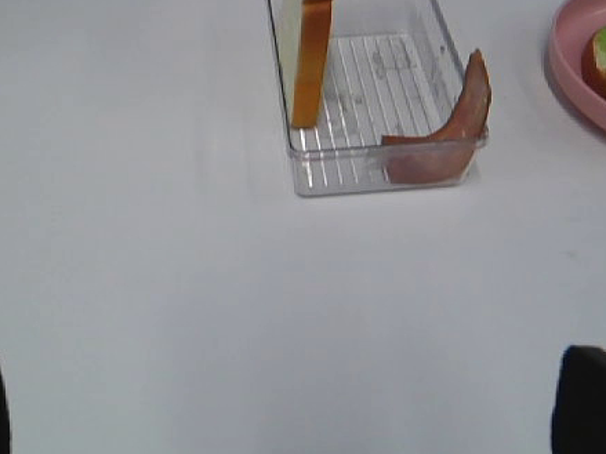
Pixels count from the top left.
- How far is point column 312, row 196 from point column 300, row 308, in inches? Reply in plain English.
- My estimate is 3.6 in.
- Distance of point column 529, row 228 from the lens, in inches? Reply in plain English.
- Roughly 18.5 in from the viewpoint.
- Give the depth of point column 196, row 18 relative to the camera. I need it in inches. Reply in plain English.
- Maybe 23.6 in.
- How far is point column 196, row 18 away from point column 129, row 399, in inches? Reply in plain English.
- ~14.0 in
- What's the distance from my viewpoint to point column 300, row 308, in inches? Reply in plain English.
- That's 16.8 in.
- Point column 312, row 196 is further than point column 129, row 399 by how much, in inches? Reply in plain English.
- Around 3.7 in, I think.
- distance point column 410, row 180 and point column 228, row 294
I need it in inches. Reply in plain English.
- Roughly 6.0 in in a straight line.
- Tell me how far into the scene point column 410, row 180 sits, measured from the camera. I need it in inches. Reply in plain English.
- Its depth is about 19.0 in.
